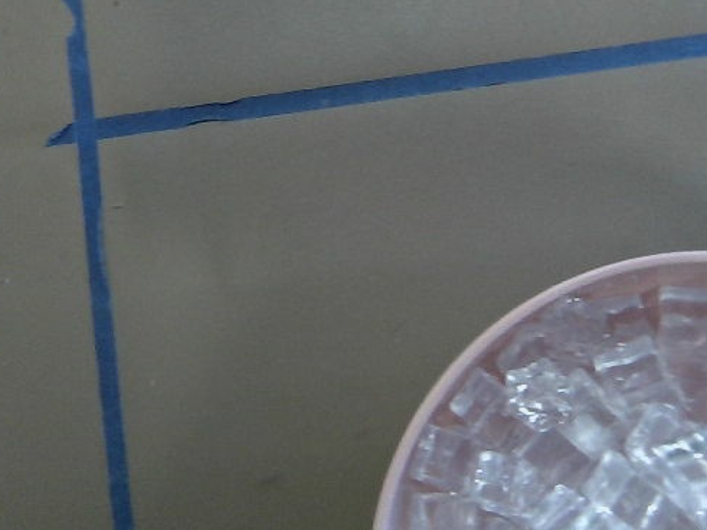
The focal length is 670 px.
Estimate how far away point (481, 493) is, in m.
0.243
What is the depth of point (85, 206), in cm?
31.3
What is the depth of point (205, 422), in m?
0.308
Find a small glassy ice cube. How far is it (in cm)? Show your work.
Location: (442, 450)
Endpoints: (432, 485), (451, 429)
Size in the image = √((451 − 432)² + (485 − 429)²) = 59 px
Real size ≈ 2.2 cm
Depth = focal length × real size / size in the image = 670 × 2.2 / 59 = 25.0 cm
